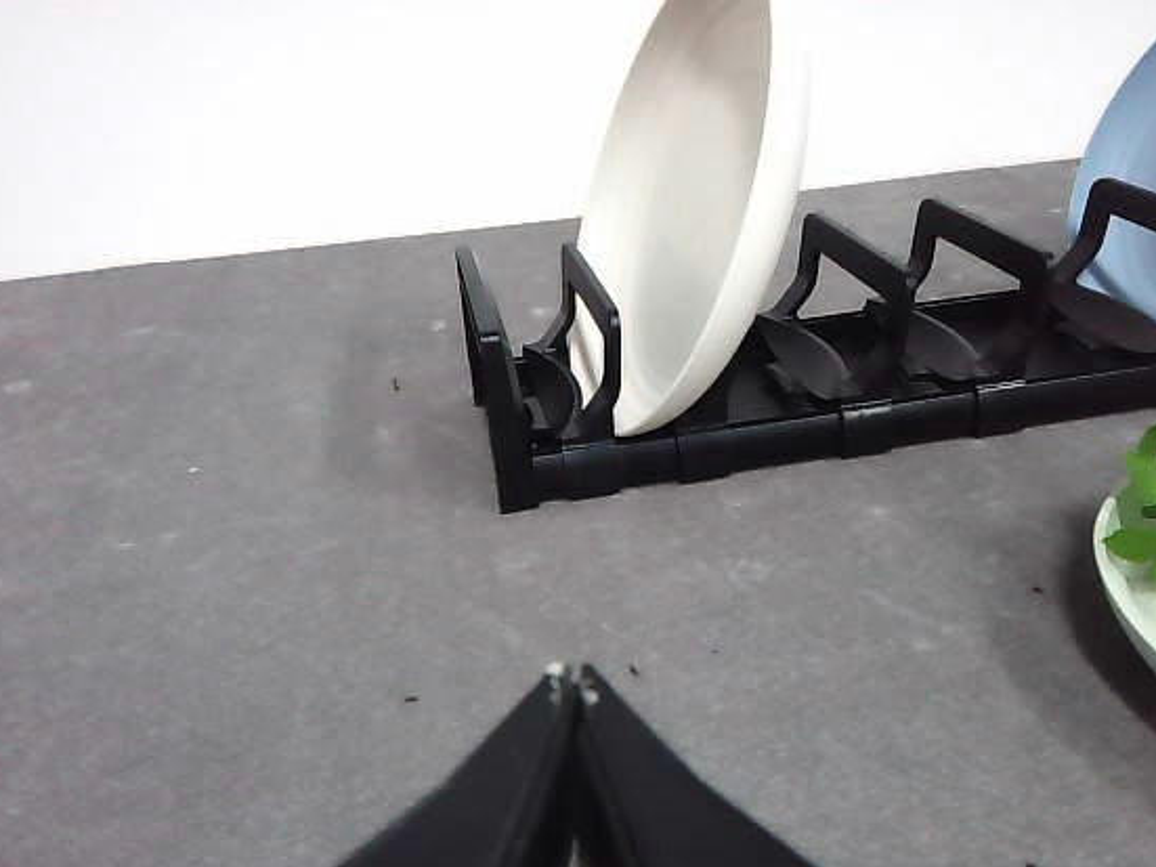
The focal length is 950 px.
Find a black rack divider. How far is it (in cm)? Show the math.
Position in the image: (884, 376)
Edge pixels: (839, 226), (864, 454)
Size in the image = √((864 − 839)² + (454 − 226)²) = 229 px
Real size ≈ 10.8 cm
Depth = focal length × real size ÷ size in the image = 950 × 10.8 ÷ 229 = 44.8 cm
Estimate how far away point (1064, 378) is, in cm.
42.7
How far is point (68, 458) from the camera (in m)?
0.454
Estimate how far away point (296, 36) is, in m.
0.654
